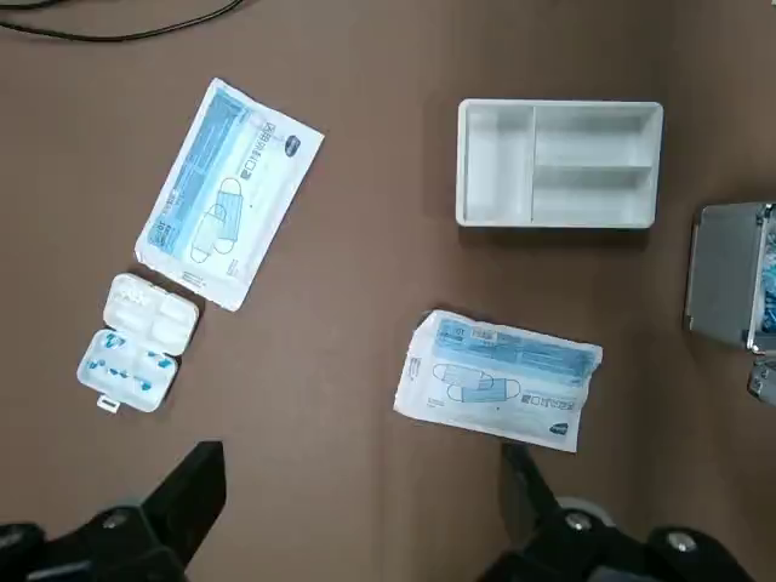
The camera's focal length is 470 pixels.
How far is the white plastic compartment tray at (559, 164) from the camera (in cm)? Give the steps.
Physical span ≈ 23.4 cm
Opposite edges: (458, 162), (658, 165)
Apparent span = √((658 − 458)² + (165 − 162)²) = 200 px
Depth = focal length × physical span ÷ apparent span = 470 × 23.4 ÷ 200 = 55.0 cm
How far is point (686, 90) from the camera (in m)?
0.565
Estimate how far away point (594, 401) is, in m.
0.614
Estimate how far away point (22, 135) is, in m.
0.572
